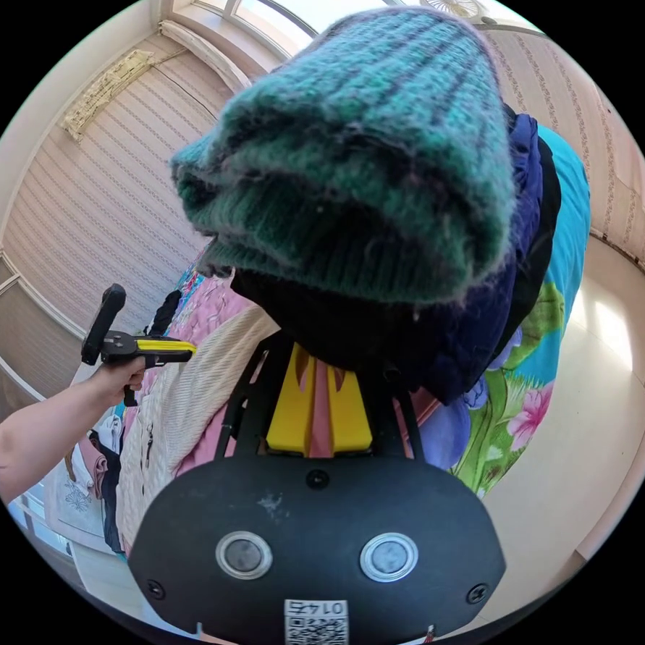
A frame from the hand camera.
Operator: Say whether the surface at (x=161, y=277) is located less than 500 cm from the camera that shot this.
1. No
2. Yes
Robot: 2. Yes
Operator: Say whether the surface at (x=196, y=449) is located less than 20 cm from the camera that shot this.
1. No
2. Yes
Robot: 1. No
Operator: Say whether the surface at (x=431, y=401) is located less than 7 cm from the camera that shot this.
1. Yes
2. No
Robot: 2. No
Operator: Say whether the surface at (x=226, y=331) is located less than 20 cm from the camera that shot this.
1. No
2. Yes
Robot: 1. No
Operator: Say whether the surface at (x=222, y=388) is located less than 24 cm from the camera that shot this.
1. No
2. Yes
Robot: 1. No
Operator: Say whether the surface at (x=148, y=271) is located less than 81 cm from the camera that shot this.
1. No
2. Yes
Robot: 1. No
